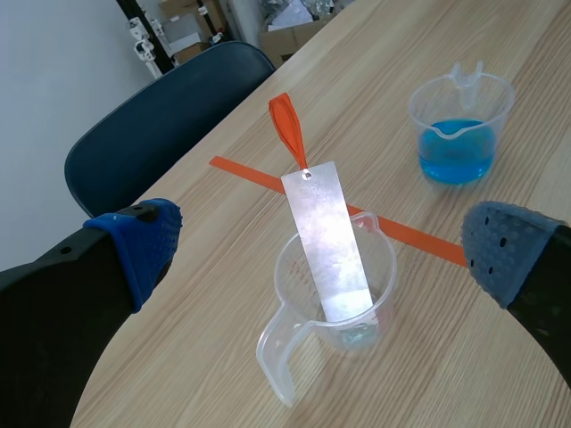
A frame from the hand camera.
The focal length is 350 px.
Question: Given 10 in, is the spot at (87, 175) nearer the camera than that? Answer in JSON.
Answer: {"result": false}

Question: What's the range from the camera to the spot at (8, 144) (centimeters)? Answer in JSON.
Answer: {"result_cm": 105.5}

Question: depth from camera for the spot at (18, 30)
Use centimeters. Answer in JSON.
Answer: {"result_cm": 113.7}

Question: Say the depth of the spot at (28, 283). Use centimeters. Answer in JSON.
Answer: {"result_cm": 6.2}

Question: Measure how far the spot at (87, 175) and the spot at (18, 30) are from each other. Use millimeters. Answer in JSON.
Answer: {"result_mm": 959}

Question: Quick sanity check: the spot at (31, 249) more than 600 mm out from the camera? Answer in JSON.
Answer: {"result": true}

